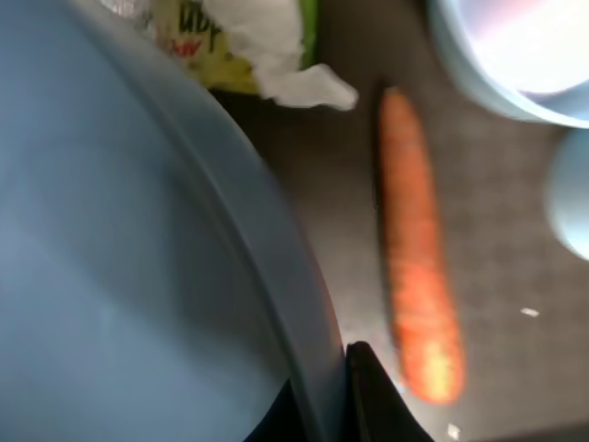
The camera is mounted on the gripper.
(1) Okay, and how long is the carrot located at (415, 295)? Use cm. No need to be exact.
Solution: 14 cm.
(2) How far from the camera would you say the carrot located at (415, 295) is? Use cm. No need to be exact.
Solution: 16 cm.
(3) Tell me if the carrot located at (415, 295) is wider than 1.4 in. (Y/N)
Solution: N.
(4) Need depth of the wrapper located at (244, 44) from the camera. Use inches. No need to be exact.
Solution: 6 in.
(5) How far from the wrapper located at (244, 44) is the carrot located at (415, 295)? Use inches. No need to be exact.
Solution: 5 in.
